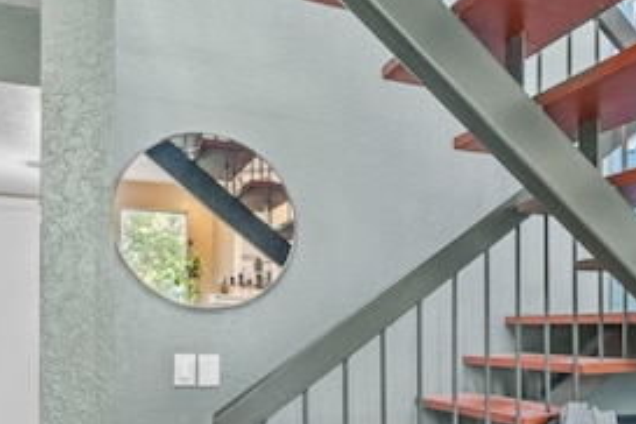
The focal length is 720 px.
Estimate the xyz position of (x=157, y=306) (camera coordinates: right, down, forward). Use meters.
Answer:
(-0.62, 0.39, 3.08)

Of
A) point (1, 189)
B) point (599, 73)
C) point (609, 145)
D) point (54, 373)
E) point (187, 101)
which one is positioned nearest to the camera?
point (54, 373)

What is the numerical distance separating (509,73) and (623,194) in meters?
0.55

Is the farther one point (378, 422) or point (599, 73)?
point (378, 422)

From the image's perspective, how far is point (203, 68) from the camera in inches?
128

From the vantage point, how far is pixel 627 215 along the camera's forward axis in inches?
70.5

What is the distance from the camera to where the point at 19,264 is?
5319mm

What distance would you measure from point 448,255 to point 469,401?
2.39ft

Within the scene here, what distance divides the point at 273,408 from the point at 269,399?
32 mm

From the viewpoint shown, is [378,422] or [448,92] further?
[378,422]

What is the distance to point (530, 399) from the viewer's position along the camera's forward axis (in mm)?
2992

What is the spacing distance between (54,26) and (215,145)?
6.27 ft

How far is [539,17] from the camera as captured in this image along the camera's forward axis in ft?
5.64

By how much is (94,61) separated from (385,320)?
1.33 meters

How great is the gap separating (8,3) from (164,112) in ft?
2.29

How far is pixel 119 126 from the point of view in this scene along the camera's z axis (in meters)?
3.14

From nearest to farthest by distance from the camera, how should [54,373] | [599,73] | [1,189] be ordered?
1. [54,373]
2. [599,73]
3. [1,189]

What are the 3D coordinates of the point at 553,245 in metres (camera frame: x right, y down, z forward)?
(1.25, 0.17, 3.67)

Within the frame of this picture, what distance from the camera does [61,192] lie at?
1.28m

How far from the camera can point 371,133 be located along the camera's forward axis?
11.3ft

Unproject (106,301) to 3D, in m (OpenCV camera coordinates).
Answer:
(-0.34, 0.16, 1.28)

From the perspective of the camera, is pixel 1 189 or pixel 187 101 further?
pixel 1 189

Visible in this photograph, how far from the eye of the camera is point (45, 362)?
1241 millimetres
